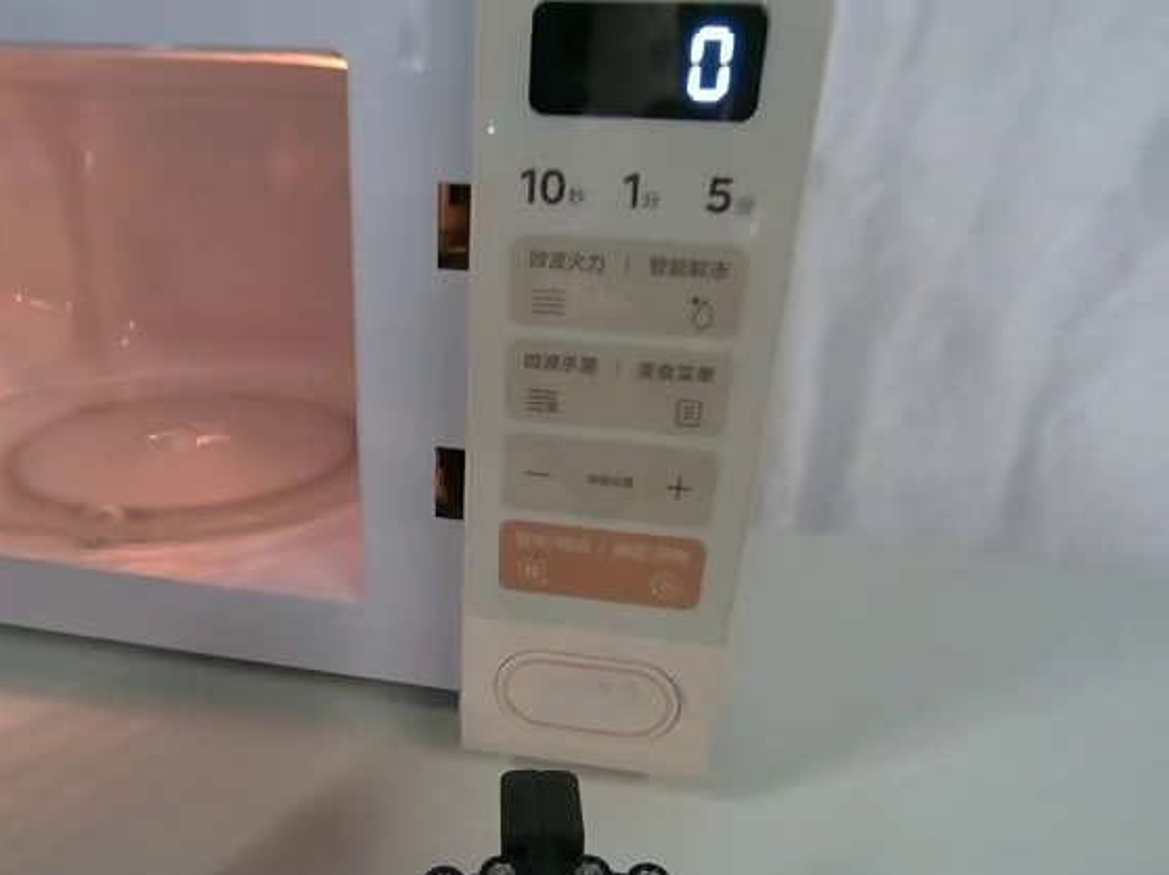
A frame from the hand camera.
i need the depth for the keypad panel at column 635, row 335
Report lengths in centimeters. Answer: 21.1
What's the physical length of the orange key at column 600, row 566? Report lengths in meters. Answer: 0.059
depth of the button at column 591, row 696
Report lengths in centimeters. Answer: 25.8
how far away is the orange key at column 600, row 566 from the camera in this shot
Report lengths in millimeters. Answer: 239
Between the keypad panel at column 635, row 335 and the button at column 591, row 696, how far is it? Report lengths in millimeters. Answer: 113
